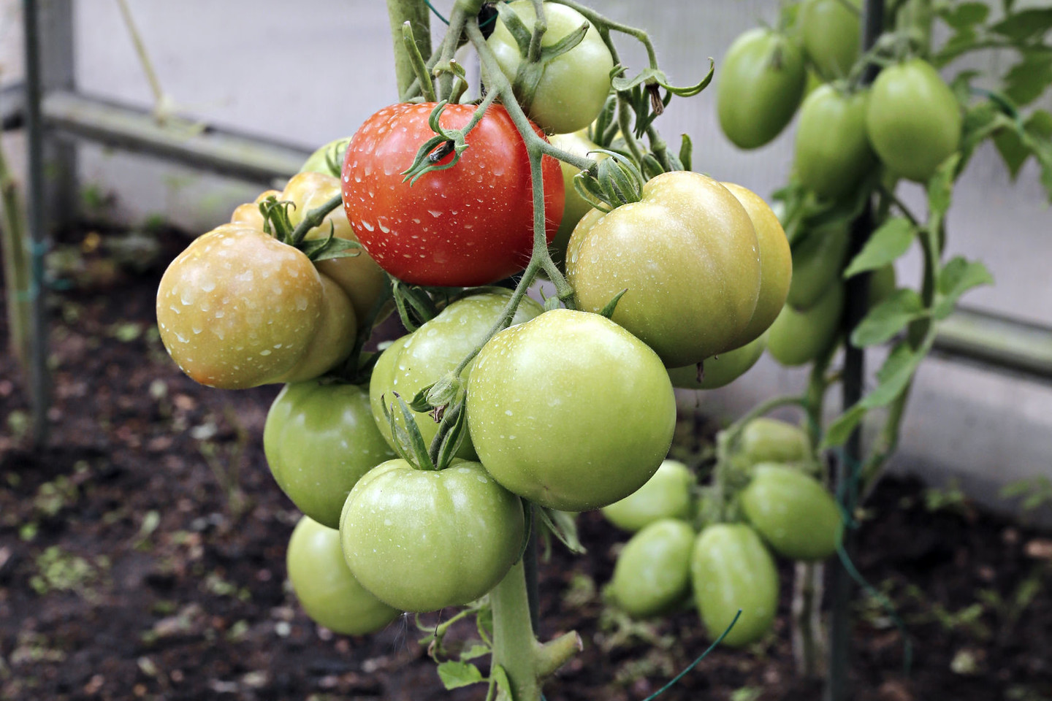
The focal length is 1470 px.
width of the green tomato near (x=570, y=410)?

63 mm

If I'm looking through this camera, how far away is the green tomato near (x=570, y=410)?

439 mm

